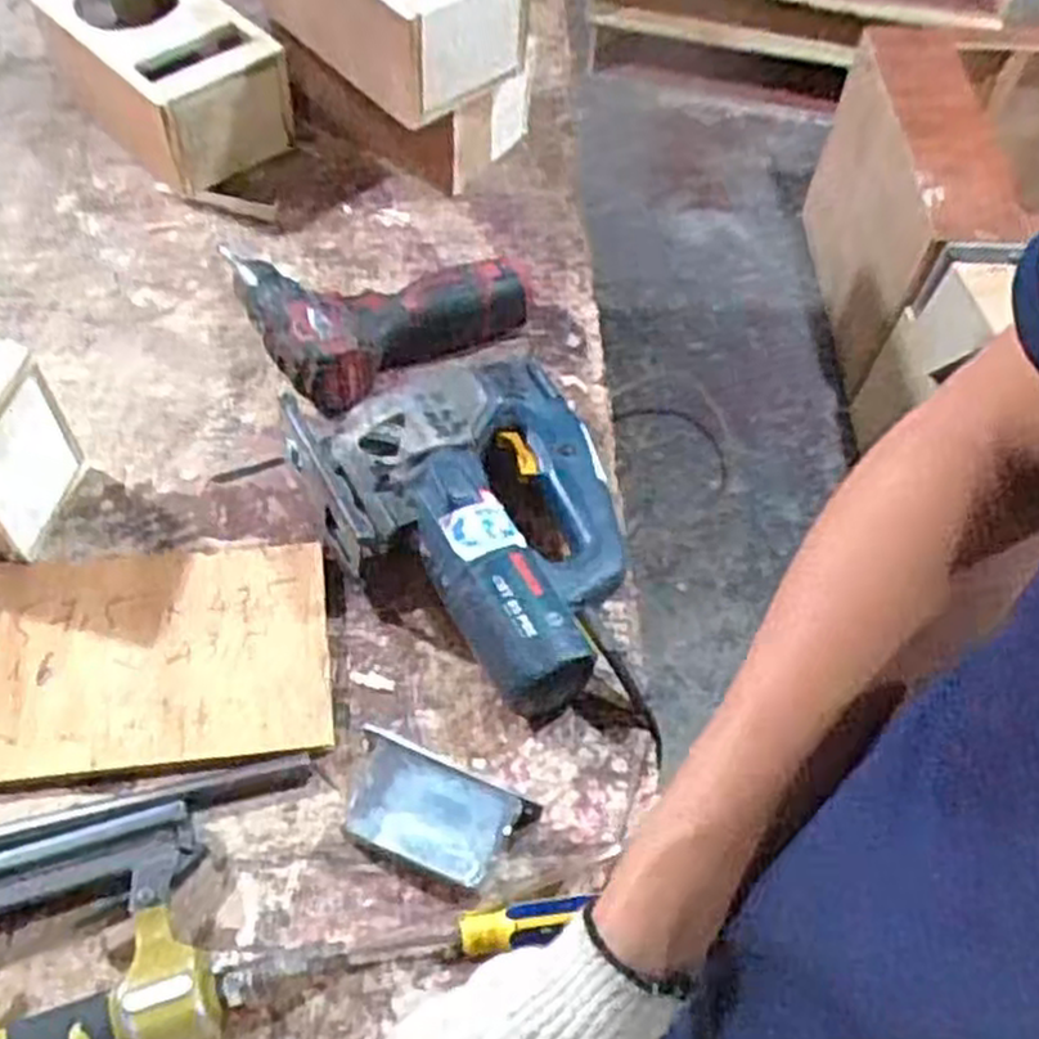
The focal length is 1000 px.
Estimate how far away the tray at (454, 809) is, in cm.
58.4
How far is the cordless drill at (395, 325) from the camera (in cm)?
76.1
